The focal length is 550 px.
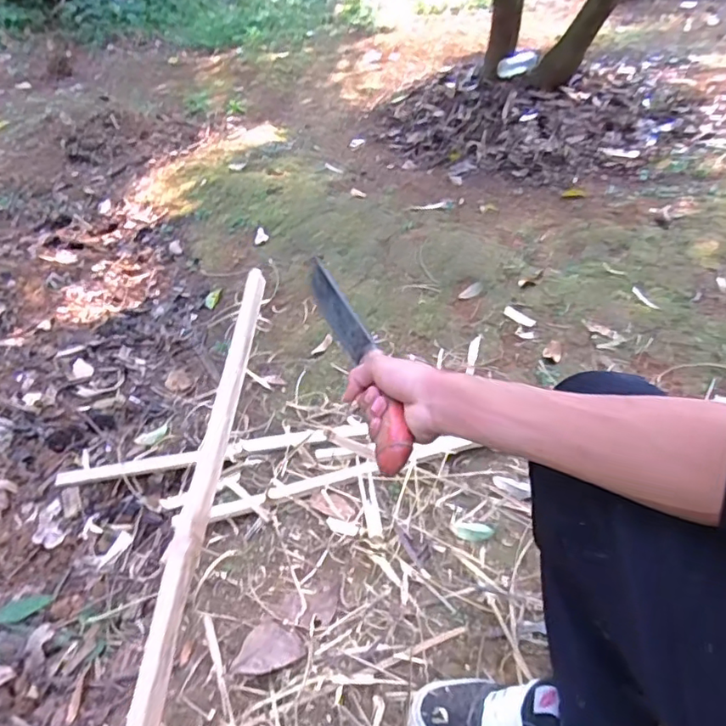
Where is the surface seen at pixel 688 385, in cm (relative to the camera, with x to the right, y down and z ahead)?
(64.7, 4.6, 110.2)

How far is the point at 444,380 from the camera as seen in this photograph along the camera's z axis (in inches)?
19.16

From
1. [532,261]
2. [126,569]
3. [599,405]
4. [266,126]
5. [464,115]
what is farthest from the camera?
[266,126]

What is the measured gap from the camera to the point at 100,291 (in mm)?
1558

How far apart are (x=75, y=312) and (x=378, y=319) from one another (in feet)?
2.69

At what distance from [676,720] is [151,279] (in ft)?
5.11

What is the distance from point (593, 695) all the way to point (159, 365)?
1.12 metres

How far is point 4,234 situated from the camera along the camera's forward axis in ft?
6.57

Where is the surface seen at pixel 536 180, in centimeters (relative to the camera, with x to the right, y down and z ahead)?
(60.1, -63.3, 192.4)

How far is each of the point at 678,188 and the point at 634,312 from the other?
0.76 m

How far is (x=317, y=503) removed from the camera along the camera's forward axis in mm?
948

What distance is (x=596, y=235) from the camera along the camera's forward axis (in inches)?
60.70

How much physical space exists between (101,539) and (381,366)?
742 millimetres

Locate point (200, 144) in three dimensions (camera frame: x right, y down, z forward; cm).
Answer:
(-68.4, -92.1, 234.4)

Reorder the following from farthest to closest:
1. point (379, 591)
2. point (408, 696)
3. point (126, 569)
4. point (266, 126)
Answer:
1. point (266, 126)
2. point (126, 569)
3. point (379, 591)
4. point (408, 696)

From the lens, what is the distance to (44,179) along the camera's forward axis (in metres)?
2.17

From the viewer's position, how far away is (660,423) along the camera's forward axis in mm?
417

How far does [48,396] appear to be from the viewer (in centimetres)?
122.7

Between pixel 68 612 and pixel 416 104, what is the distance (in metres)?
2.28

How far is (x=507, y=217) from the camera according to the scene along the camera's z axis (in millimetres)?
1679

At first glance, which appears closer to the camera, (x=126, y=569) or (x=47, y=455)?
(x=126, y=569)

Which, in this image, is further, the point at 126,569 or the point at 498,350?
the point at 498,350
